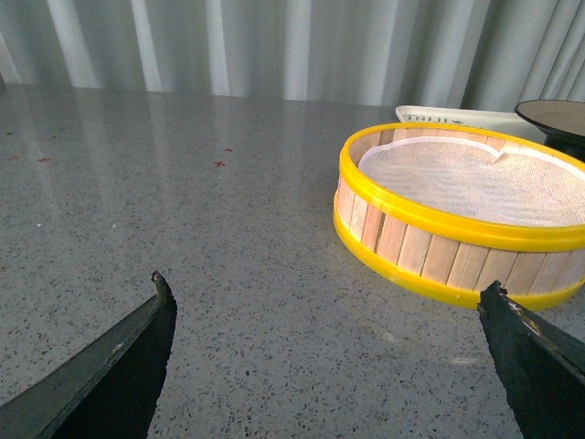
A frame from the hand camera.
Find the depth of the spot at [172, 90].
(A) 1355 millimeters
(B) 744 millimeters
(B) 744 millimeters
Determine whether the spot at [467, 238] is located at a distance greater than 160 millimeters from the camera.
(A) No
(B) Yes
(B) Yes
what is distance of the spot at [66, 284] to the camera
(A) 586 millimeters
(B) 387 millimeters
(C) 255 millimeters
(C) 255 millimeters
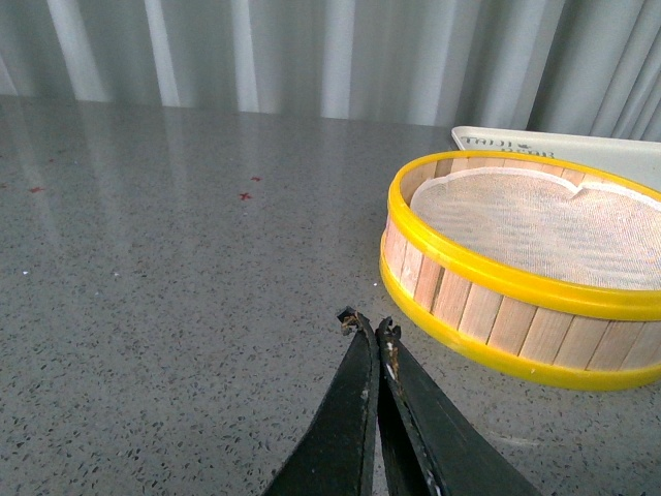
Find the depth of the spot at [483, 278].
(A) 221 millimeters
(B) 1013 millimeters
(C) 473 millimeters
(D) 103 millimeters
(A) 221 millimeters
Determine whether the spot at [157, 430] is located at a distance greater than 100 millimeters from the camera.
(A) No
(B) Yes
(B) Yes
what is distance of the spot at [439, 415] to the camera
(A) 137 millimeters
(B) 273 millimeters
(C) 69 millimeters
(C) 69 millimeters
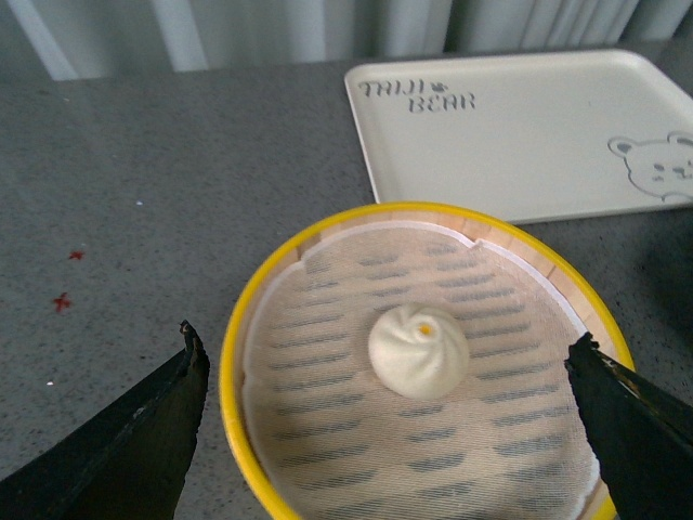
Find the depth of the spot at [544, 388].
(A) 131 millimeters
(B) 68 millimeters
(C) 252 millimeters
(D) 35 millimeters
(C) 252 millimeters
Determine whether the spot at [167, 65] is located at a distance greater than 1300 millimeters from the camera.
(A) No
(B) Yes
(A) No
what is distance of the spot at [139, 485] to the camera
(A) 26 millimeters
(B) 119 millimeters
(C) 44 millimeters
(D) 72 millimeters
(D) 72 millimeters
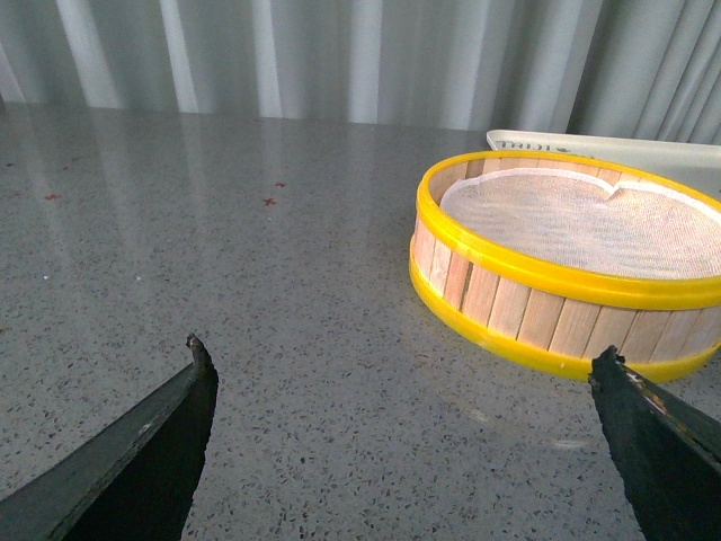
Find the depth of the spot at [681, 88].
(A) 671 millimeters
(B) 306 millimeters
(A) 671 millimeters
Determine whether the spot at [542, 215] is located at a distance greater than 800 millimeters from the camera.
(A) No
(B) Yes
(A) No
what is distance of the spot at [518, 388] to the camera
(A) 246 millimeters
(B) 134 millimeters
(A) 246 millimeters
